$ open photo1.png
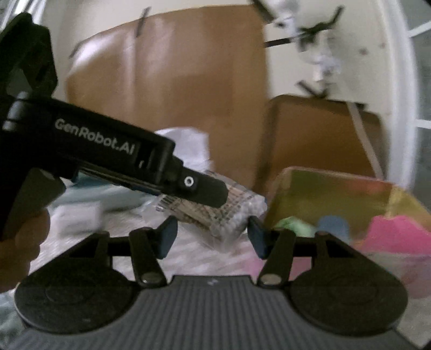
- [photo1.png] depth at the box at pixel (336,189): 36.8 cm
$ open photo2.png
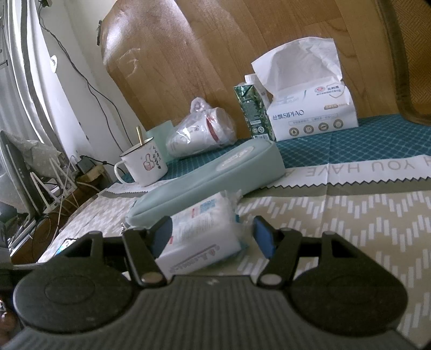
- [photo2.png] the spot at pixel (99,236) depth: 7.5 cm
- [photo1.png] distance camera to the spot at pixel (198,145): 43.3 cm
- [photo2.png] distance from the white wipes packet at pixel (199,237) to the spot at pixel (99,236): 6.3 cm
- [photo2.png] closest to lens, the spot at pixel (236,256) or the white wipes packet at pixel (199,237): the white wipes packet at pixel (199,237)
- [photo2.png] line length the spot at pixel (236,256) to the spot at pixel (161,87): 51.3 cm
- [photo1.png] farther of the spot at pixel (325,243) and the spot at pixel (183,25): the spot at pixel (183,25)
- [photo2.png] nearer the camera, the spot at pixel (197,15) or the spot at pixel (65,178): the spot at pixel (197,15)
